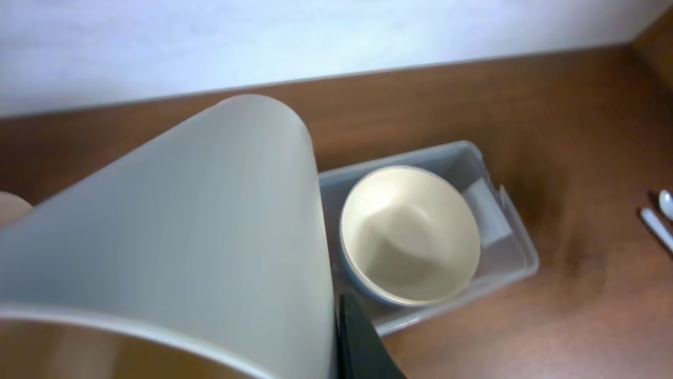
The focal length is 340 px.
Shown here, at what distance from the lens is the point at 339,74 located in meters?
0.620

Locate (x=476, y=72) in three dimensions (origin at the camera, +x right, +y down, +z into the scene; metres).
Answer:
(0.276, -0.235, 0.673)

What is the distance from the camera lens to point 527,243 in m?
0.411

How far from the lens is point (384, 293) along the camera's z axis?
1.214 ft

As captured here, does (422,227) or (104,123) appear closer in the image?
(422,227)

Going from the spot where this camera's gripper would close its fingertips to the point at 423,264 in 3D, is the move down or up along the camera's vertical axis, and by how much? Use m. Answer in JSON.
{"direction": "down", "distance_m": 0.062}

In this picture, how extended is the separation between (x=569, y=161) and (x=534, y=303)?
0.282 m

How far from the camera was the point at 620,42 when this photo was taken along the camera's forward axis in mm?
784

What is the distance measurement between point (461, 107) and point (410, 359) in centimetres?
43.6

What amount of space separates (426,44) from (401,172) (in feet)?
1.034

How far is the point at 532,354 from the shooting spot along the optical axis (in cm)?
45.1

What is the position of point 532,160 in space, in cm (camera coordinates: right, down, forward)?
(34.2, -5.3, 59.6)

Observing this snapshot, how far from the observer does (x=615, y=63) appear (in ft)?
2.475

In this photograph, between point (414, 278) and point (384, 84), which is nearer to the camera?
point (414, 278)

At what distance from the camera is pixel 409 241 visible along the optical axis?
462mm

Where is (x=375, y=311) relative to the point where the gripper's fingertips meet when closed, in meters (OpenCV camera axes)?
(0.049, 0.116, 0.330)

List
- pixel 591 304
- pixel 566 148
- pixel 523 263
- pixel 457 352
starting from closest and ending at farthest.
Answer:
pixel 523 263, pixel 457 352, pixel 591 304, pixel 566 148

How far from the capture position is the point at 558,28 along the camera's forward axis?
679 mm

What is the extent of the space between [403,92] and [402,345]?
0.423 metres

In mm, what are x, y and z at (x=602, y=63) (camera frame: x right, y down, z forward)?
(585, -281, 747)

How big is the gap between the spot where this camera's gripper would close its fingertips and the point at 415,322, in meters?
0.391

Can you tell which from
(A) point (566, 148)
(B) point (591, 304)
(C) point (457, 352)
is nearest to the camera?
(C) point (457, 352)

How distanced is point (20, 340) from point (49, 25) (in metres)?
0.481

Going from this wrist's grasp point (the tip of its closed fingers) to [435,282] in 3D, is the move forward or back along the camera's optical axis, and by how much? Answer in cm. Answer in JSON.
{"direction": "forward", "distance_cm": 31.7}

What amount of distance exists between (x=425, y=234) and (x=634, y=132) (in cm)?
53.8

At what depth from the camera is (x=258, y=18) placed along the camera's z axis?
47.4 cm

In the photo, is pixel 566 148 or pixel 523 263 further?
pixel 566 148
